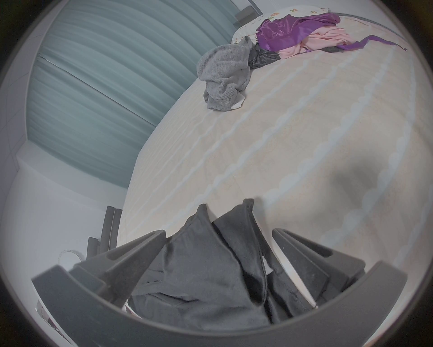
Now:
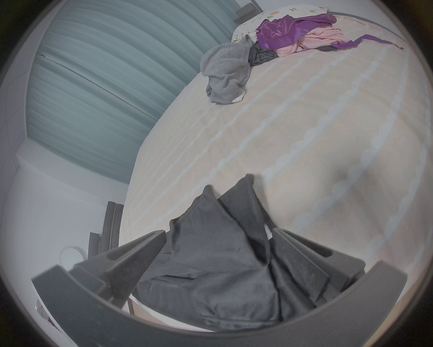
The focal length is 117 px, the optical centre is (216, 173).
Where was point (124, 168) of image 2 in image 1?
[123, 173]
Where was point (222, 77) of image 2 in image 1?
[219, 81]
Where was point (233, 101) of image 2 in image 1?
[232, 108]
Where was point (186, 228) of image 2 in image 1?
[179, 249]
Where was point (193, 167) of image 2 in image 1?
[188, 181]
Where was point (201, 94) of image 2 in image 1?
[199, 100]
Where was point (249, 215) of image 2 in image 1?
[247, 245]
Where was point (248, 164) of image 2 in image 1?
[247, 183]
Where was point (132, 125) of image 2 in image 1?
[131, 130]
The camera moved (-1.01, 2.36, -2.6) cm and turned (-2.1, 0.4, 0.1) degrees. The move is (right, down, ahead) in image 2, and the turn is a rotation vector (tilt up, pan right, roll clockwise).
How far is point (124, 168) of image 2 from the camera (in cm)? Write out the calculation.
Match in image 1: (123, 173)
Lens distortion: too large to triangulate
Depth ≈ 183.3 cm
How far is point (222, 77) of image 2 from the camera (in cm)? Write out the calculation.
Match in image 1: (219, 81)
Lens distortion: too large to triangulate
Depth ≈ 24.1 cm
